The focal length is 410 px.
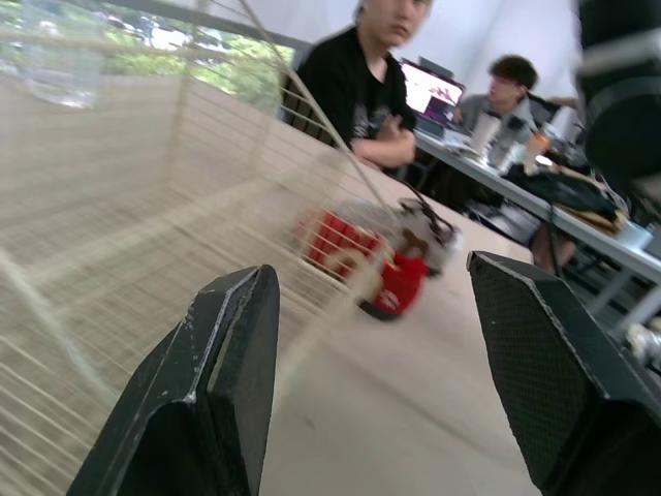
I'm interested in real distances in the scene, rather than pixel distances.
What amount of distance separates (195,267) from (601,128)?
0.32m

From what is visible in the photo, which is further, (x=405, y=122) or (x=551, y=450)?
(x=405, y=122)

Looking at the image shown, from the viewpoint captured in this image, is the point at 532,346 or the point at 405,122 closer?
the point at 532,346

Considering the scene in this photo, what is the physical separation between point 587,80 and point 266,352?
12.51 inches

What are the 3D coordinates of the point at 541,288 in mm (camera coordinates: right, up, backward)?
(37, -7, -73)

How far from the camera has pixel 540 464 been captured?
0.227 feet

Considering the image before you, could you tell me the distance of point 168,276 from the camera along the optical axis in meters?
0.33

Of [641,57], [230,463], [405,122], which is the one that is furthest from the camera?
[405,122]

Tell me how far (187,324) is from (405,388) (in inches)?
11.60

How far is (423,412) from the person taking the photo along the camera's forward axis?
315 mm

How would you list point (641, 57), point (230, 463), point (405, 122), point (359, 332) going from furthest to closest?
point (405, 122) → point (359, 332) → point (641, 57) → point (230, 463)

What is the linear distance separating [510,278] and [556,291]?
0.01 meters

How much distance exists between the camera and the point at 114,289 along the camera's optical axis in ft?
0.96

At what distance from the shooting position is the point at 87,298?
27.7cm

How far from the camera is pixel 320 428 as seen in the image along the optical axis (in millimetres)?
269

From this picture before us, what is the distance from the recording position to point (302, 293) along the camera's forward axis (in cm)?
38.9

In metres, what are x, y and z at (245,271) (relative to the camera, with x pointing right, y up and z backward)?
(-0.019, -0.005, -0.087)

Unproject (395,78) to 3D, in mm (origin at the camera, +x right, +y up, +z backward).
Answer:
(187, 519, -1268)

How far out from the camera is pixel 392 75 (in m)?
1.26

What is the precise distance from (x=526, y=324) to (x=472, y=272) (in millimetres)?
32

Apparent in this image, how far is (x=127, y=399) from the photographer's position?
0.06 m

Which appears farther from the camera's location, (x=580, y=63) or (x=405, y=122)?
(x=405, y=122)

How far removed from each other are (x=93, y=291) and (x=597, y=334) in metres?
0.30
